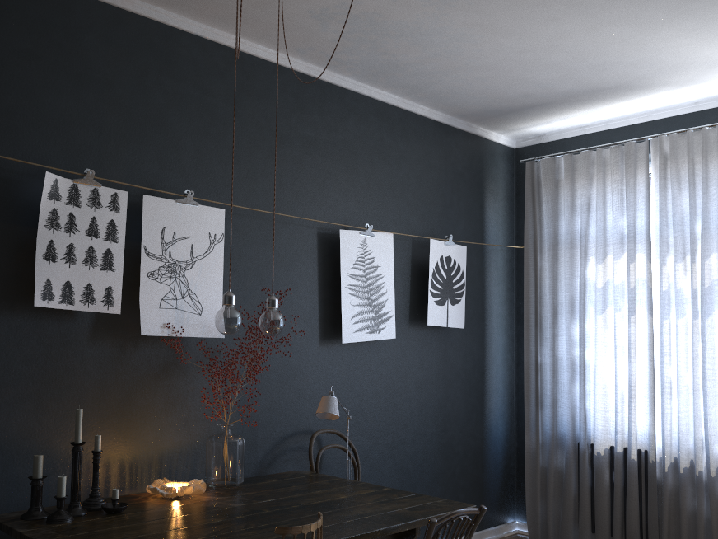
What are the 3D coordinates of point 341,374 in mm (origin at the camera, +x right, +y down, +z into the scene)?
(-105, 621, 4302)

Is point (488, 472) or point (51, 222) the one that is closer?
point (51, 222)

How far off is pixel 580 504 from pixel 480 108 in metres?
2.78

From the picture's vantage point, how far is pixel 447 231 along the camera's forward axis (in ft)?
16.8

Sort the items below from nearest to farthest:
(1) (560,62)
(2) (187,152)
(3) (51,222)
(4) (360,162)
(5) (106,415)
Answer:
(3) (51,222) → (5) (106,415) → (2) (187,152) → (1) (560,62) → (4) (360,162)

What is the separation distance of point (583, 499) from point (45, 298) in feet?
12.3

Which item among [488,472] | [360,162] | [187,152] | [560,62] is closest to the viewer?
[187,152]

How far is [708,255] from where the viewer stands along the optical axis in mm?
4535

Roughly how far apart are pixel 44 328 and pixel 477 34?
2.54m

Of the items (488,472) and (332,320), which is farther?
(488,472)

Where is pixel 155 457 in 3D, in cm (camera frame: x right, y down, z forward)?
(-96, 89, 340)

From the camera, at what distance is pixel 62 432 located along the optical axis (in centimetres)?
309

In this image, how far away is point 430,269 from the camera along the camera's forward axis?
479cm

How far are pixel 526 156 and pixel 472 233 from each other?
87 cm

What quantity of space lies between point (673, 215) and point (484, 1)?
2081 mm

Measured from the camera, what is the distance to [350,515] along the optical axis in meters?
2.86

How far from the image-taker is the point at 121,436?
10.8ft

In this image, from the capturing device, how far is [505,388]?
5.54 m

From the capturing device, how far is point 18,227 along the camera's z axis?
3.01 m

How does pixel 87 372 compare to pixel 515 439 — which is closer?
pixel 87 372

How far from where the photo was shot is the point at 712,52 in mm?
4028

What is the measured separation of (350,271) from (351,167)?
26.0 inches

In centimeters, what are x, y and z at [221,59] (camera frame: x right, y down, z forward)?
(-72, -109, 382)
